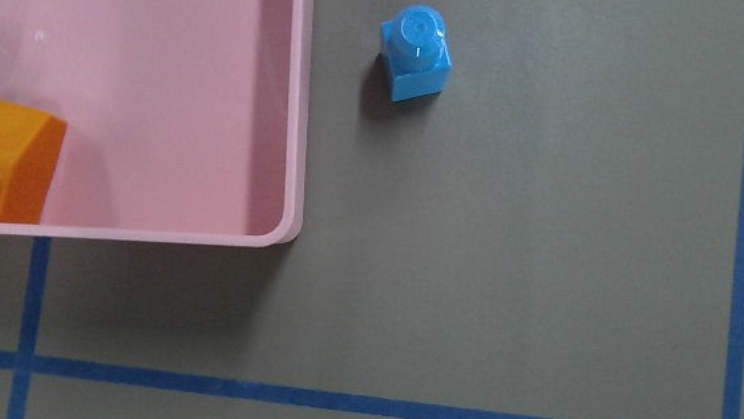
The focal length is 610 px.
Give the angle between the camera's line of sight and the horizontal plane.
82 deg.
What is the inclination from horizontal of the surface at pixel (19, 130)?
29 deg.
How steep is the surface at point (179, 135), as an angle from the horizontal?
0 deg.
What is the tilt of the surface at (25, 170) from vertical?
2 deg.
